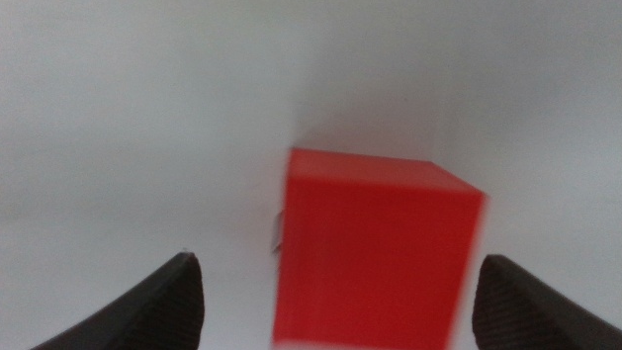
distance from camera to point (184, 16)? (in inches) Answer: Approx. 5.1 inches.
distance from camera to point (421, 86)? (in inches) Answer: Approx. 5.6 inches.
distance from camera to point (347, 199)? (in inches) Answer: Approx. 4.3 inches.
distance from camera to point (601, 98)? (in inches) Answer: Approx. 5.8 inches.
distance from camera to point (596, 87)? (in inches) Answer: Approx. 5.8 inches.
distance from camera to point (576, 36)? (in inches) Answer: Approx. 5.6 inches.
